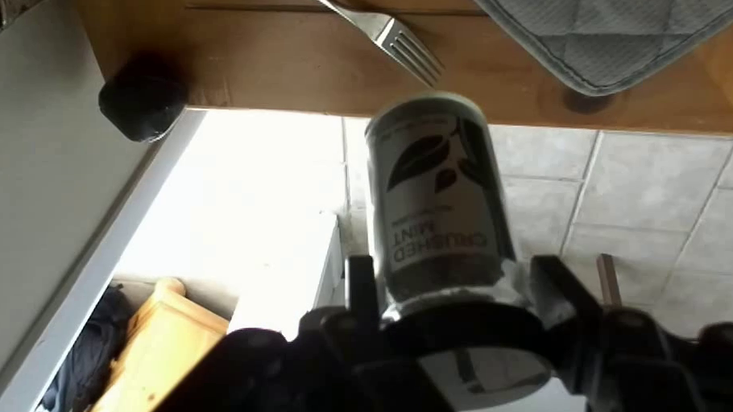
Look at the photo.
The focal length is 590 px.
[INFO] farther target (the spot at pixel (252, 166), the jar at (437, 197)): the spot at pixel (252, 166)
[INFO] distance from the spot at pixel (721, 229) to the jar at (437, 197): 1.668 m
[INFO] farther one between the spot at pixel (283, 48) and the spot at pixel (721, 229): the spot at pixel (721, 229)
[INFO] the spot at pixel (577, 38) depth estimate: 0.363 m
[INFO] more distant of the spot at pixel (136, 315) / the spot at pixel (305, 98): the spot at pixel (136, 315)
[INFO] the spot at pixel (10, 248) camera depth: 0.399 m
